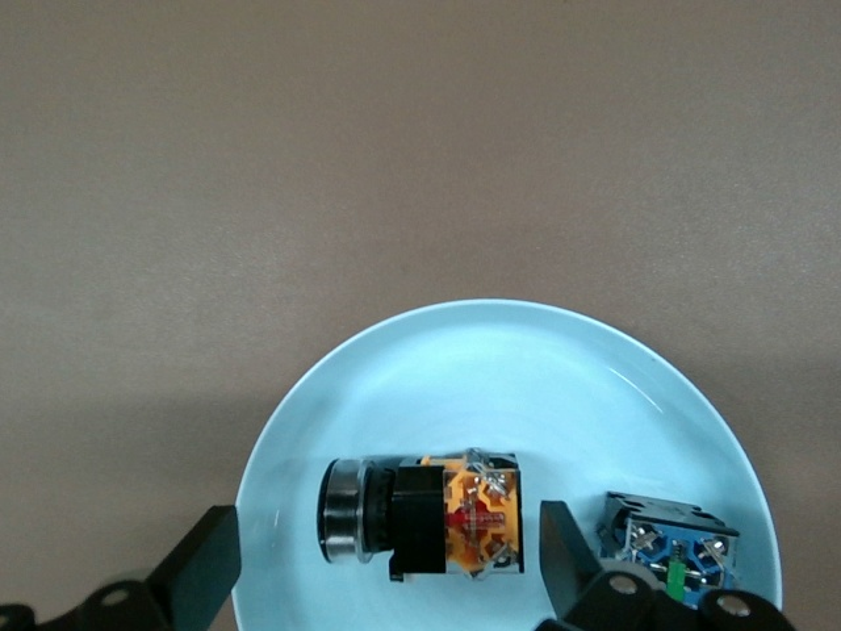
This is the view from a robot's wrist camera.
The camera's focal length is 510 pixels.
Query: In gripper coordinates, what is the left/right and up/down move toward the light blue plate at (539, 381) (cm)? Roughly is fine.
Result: Right 5 cm, then up 4 cm.
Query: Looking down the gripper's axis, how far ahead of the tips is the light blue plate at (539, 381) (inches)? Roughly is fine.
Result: 1 in.
